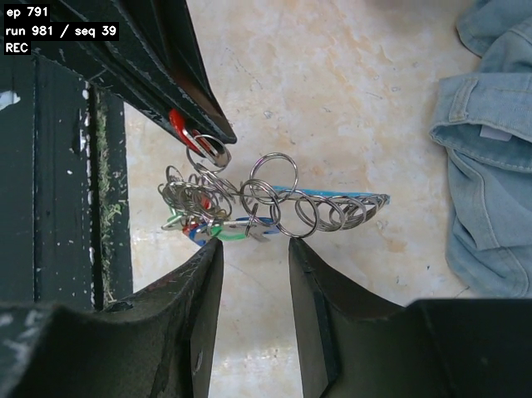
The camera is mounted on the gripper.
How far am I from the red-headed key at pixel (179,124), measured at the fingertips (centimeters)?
about 6.3 cm

